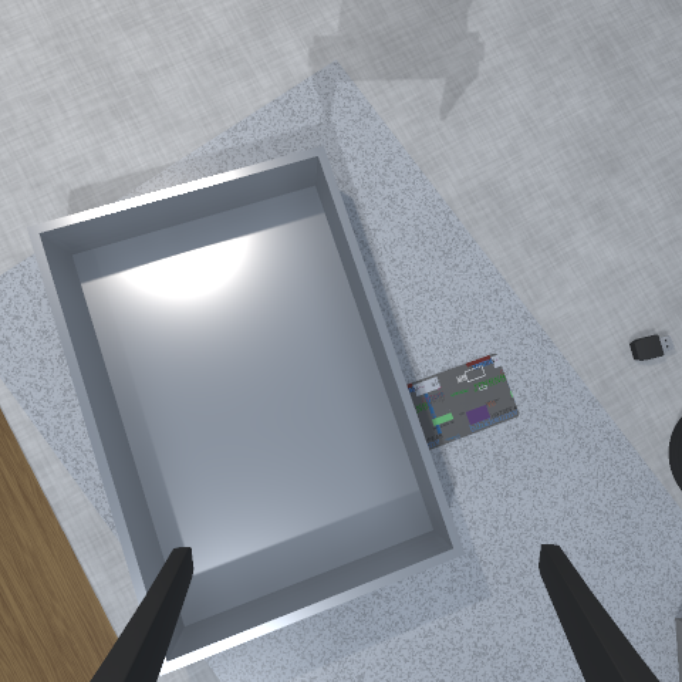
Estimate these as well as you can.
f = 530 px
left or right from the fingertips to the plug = right
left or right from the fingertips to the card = right
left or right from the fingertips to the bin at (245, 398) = left
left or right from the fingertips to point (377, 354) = right
